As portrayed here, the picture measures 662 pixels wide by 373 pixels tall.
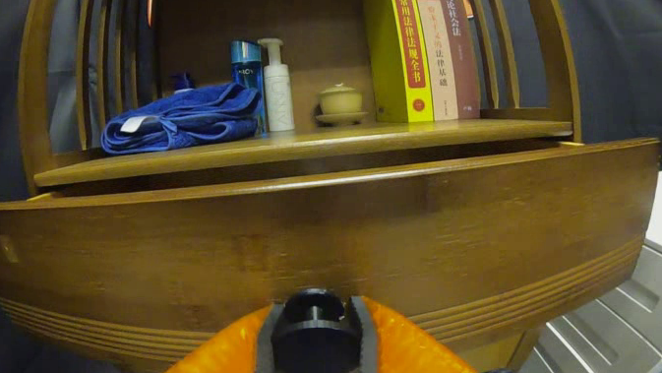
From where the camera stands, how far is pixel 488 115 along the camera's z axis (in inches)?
17.79

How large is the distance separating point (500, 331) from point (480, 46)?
462 millimetres

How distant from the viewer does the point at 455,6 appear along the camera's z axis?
1.390ft

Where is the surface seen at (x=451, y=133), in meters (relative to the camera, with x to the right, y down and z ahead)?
(0.106, -0.053, 0.265)

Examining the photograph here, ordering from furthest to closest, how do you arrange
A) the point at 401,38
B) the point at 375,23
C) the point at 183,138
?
the point at 375,23 > the point at 401,38 > the point at 183,138

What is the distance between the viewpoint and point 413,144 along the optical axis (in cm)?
26.3

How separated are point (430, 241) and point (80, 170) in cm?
31.1

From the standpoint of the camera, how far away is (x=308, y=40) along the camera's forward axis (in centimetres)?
59.9

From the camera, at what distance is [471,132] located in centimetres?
26.8

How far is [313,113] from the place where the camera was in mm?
636

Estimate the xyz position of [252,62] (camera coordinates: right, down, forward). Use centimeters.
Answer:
(-14.1, -25.7, 53.2)

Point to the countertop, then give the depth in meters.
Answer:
[310, 144], 0.260 meters

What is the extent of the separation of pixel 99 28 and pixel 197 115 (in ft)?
0.898

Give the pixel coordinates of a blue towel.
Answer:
[182,119]

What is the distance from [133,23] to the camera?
1.433ft

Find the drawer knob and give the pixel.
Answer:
(315, 336)

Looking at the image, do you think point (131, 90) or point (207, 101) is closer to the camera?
point (207, 101)

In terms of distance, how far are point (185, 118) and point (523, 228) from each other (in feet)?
1.151

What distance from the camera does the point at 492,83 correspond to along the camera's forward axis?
431 millimetres

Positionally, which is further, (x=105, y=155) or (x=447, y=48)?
(x=447, y=48)
